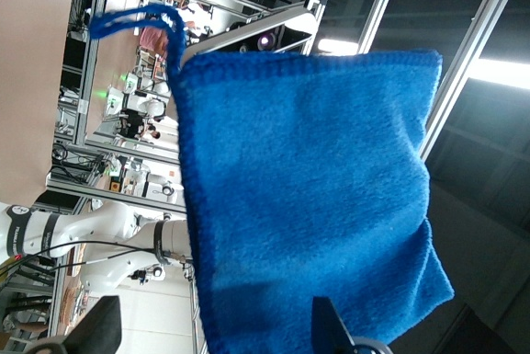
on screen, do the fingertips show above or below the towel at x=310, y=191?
Below.
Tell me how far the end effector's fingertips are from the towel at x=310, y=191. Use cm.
~7.3 centimetres.
